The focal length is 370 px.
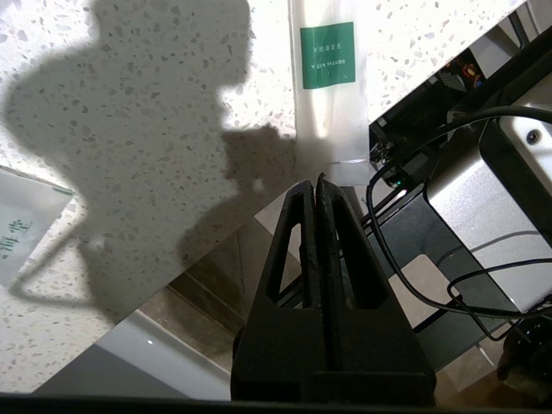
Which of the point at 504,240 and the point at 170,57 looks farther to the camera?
the point at 504,240

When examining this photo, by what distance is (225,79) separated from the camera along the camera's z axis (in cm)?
19.0

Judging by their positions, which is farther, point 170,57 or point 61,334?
point 61,334

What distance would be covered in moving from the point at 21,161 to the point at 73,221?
0.040 meters

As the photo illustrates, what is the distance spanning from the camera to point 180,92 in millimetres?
190

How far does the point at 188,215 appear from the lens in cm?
22.1

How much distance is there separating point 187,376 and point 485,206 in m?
0.526

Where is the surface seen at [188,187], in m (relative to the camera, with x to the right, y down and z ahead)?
(-0.049, -0.011, 0.213)

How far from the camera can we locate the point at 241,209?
0.736 feet

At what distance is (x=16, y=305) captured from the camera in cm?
23.3

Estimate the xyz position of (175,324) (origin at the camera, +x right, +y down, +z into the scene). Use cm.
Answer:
(-15.5, 18.3, 58.4)

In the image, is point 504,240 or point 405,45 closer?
point 405,45

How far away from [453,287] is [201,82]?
10.28 inches

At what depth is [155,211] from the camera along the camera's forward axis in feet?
0.713

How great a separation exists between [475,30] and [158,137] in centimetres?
17.7

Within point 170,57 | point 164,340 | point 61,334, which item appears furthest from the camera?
point 164,340

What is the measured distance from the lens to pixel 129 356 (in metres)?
0.572

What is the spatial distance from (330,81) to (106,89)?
0.362 ft

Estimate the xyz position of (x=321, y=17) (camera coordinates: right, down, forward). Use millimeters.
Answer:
(21, -88, 173)

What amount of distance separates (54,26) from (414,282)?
293 mm

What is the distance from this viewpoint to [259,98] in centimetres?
19.6

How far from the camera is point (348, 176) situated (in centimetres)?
21.2

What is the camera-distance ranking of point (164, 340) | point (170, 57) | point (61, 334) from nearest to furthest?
point (170, 57) < point (61, 334) < point (164, 340)
